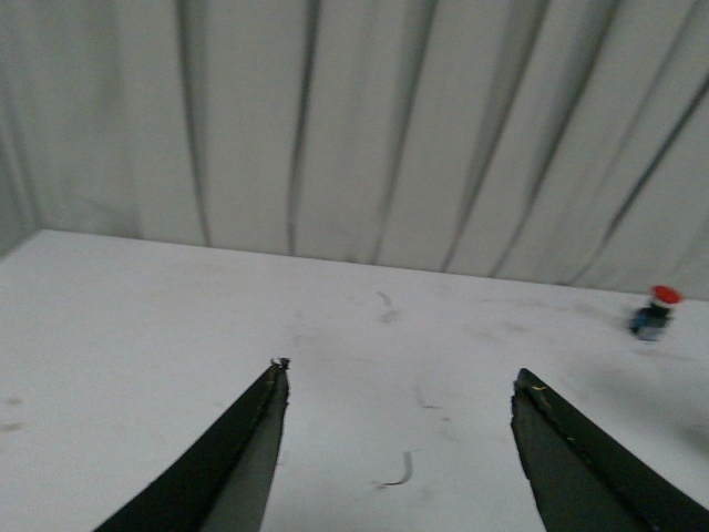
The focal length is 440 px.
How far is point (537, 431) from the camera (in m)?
0.086
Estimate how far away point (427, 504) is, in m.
0.373
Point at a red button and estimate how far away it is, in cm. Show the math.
Position in the image: (656, 311)
Opposite edges: (639, 338), (671, 287)
Size in pixels = √((671 - 639)² + (338 - 287)²) = 60 px
True size ≈ 8.2 cm
Distance from the camera = focal length · true size / size in pixels = 440 · 8.2 / 60 = 60.1 cm
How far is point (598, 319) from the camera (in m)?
0.658
